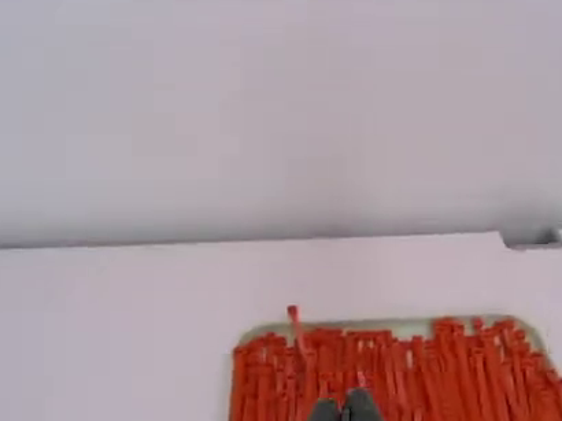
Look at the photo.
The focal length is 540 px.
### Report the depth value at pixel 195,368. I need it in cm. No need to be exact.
45

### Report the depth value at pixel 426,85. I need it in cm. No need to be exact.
50

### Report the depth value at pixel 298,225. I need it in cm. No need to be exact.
60

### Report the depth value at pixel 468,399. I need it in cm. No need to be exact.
39

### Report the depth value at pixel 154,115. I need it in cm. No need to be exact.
53

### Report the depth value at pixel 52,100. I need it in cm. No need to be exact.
52

